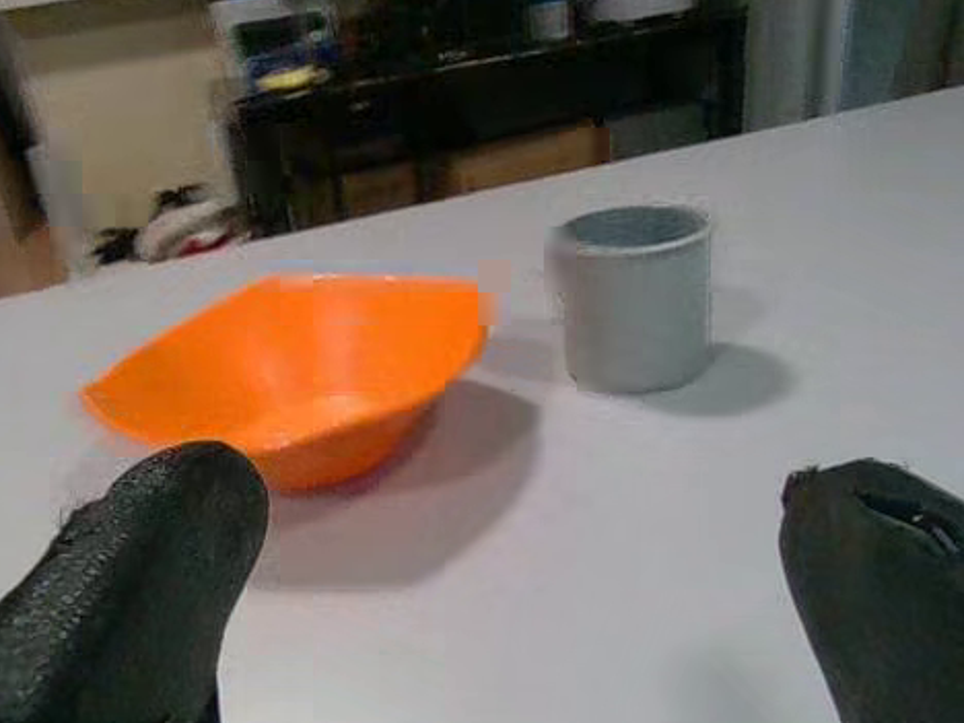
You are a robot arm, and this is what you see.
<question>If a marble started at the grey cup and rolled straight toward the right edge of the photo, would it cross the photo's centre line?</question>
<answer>No.</answer>
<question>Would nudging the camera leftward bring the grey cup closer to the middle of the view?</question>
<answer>No.</answer>
